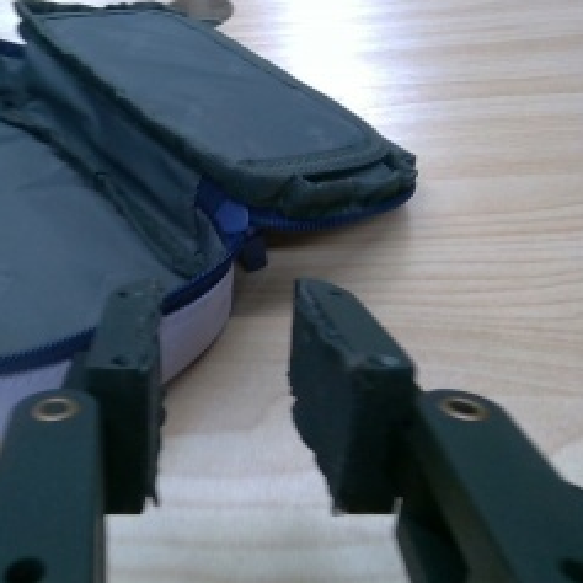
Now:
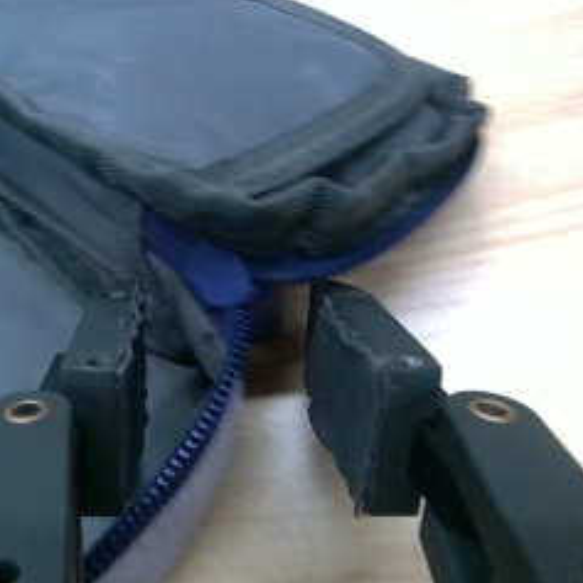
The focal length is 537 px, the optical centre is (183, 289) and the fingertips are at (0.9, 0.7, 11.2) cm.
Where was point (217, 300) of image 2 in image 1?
[230, 229]
